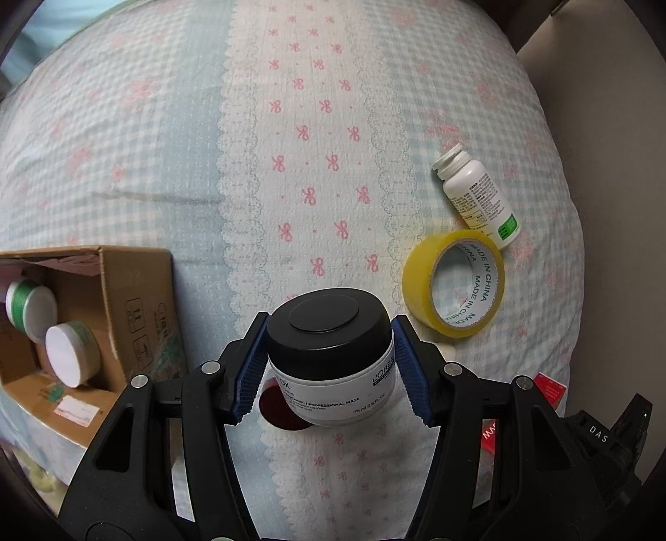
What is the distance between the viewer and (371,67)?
0.230 metres

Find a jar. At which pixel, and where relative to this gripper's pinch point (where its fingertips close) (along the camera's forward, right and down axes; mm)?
(331, 358), offset (-49, 0, 0)

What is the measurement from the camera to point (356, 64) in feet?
0.746

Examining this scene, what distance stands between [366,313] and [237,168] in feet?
0.583

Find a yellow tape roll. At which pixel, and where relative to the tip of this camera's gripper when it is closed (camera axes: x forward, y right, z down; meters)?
(454,283), offset (0.109, 0.123, -0.005)

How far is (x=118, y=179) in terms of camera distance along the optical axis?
0.185m

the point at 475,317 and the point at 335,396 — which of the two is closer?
the point at 335,396

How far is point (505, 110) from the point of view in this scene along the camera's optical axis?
0.257m

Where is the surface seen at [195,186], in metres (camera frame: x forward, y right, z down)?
(0.201, -0.124, -0.061)

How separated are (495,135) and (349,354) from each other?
317 millimetres

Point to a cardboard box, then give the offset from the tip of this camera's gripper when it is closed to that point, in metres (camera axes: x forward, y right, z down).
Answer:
[137,300], offset (0.005, -0.133, -0.003)

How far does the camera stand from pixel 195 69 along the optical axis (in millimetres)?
199

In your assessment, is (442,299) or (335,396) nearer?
(335,396)

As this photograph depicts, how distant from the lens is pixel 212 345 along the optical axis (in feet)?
0.677

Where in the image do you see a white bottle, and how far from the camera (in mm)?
(479, 196), 200 mm

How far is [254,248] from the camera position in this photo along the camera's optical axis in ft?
0.695

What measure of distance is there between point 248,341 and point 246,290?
12.7 cm

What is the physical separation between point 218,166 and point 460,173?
0.718 ft

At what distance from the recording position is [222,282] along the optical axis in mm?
208

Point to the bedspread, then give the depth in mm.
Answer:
(316,146), 219 mm

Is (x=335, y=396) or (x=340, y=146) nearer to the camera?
(x=335, y=396)

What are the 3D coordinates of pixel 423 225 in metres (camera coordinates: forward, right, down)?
(0.234, 0.086, -0.028)
